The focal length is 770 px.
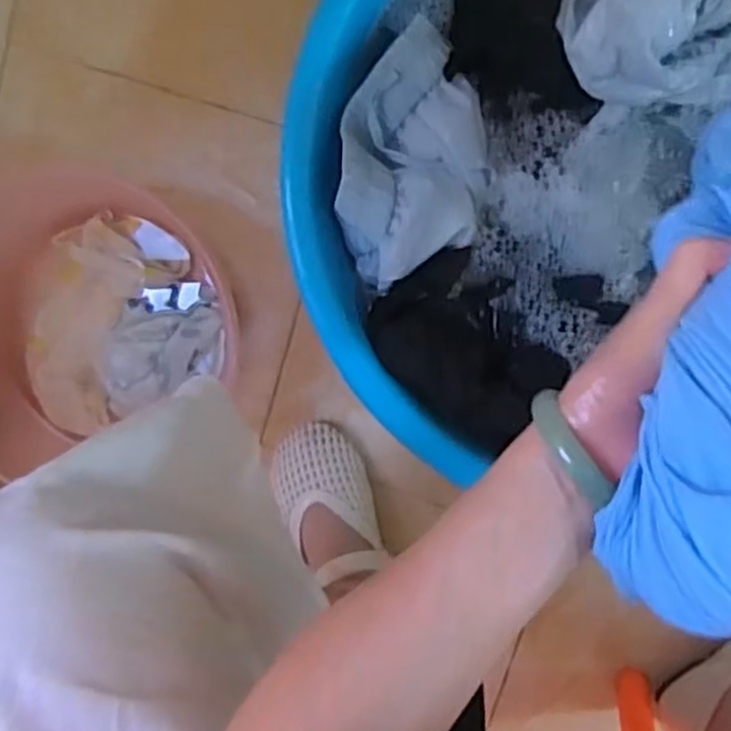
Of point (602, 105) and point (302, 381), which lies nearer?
point (602, 105)

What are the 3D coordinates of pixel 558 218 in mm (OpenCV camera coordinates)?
(140, -106, 560)

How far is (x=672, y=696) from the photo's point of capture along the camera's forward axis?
0.702 metres

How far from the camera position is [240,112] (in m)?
0.718

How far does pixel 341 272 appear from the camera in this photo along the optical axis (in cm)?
57.2

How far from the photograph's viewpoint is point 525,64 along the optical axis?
54.1cm

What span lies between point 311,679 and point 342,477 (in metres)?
0.392

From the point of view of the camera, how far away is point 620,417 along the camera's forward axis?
326 mm

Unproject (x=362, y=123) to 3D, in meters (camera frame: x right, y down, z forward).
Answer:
(-0.002, -0.175, 0.560)

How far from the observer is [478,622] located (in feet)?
1.066

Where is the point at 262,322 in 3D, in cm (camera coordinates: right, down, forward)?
(-9.9, -4.2, 74.7)

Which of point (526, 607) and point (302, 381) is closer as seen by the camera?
point (526, 607)

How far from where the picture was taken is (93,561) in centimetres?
35.0

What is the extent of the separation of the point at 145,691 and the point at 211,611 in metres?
0.056

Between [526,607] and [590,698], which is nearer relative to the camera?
[526,607]

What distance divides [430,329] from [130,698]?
32.5cm

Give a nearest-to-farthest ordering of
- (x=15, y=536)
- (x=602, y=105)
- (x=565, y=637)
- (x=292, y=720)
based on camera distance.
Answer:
(x=292, y=720)
(x=15, y=536)
(x=602, y=105)
(x=565, y=637)

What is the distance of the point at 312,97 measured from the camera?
543mm

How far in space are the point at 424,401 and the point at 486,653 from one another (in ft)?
0.867

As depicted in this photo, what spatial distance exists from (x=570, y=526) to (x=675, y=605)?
2.03 inches

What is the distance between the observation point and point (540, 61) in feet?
1.770

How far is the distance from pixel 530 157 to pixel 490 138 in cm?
3.2

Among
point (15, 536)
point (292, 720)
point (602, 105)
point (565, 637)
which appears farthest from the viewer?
point (565, 637)
